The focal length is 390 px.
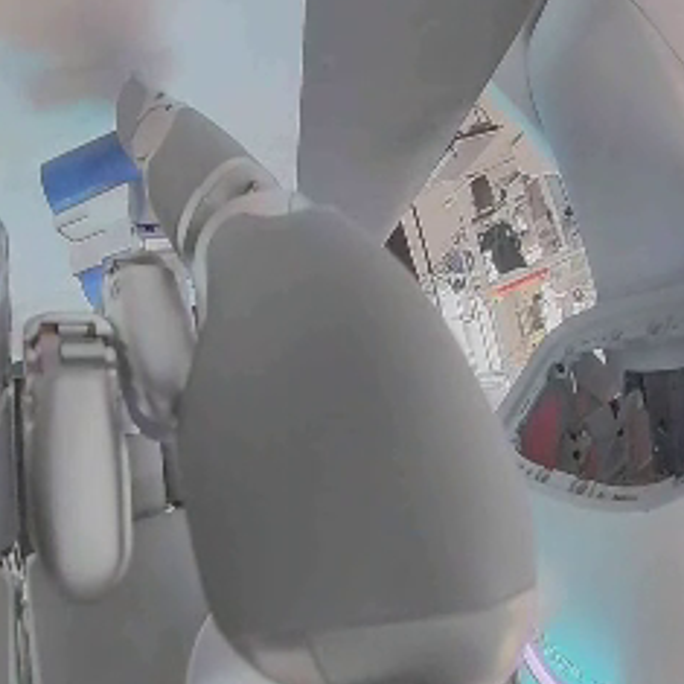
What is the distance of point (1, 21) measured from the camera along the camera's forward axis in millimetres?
58

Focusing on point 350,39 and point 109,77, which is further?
point 350,39

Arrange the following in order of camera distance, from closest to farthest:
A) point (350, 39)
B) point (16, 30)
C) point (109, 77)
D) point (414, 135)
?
1. point (16, 30)
2. point (109, 77)
3. point (350, 39)
4. point (414, 135)

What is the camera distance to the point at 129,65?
0.315 feet

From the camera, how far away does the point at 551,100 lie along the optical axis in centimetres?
29.1

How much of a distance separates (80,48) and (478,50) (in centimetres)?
19.0

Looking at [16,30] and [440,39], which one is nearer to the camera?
[16,30]

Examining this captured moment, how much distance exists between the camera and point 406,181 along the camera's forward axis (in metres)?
0.32

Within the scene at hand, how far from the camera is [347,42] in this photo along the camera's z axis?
13.6cm

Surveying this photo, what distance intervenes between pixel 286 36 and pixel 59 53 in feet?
0.25

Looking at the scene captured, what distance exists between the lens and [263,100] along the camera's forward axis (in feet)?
0.47

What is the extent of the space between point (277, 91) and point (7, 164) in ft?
0.37

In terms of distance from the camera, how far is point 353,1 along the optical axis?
4.65 inches

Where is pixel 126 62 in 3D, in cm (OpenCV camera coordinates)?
(-6.4, -7.0, 9.4)

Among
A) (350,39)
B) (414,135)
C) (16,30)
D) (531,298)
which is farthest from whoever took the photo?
(531,298)

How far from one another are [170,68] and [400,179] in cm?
22.9

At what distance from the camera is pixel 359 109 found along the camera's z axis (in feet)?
0.61

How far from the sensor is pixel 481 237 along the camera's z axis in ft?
9.63

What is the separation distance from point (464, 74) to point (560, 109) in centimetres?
14.5

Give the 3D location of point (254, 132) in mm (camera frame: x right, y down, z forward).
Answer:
(-37, -76, 163)

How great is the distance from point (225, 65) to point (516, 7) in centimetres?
14.5

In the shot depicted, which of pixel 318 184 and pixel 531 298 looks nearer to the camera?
pixel 318 184

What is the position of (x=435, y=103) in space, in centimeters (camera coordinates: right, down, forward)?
(6.0, -11.0, 21.6)
